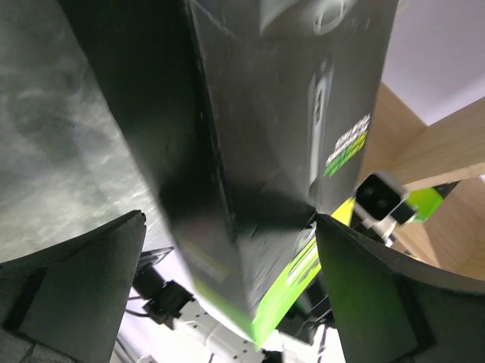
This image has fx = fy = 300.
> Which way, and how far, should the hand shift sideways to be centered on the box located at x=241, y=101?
right by 0.6 cm
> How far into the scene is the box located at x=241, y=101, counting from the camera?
7.2 cm
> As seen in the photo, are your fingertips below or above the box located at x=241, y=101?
below
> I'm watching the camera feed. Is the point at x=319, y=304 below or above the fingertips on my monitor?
below
